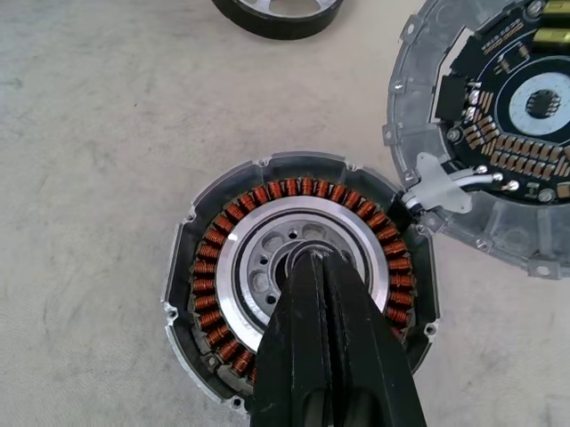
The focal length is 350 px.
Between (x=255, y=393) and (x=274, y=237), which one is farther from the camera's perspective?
(x=274, y=237)

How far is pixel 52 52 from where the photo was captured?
19.5 cm

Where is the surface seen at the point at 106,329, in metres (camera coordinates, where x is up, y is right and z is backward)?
(-0.044, -0.066, -0.132)

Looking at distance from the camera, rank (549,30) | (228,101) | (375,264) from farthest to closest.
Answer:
(228,101)
(375,264)
(549,30)

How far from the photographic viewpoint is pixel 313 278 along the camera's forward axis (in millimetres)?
79

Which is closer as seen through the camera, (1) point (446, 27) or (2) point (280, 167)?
(1) point (446, 27)

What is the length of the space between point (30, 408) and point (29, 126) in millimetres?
129

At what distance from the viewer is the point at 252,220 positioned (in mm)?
123

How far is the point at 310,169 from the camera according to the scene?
0.135 m

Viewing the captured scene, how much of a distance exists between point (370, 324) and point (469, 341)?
0.085 m

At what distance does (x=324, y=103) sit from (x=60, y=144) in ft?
0.430

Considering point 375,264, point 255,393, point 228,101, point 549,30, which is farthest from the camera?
point 228,101

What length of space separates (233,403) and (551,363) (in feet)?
0.373

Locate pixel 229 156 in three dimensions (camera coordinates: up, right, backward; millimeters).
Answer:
(27, -25, -164)

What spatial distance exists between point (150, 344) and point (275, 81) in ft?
0.451

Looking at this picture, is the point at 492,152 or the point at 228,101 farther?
the point at 228,101

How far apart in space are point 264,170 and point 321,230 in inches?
1.22

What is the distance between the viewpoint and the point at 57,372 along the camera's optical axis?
4.95 inches

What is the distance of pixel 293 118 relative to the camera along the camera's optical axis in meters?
0.173

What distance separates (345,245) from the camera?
12.1cm

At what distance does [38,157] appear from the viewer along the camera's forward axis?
165 mm

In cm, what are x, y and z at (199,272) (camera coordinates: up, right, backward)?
(-2.0, -2.8, -11.7)

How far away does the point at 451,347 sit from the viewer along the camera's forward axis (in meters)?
0.129
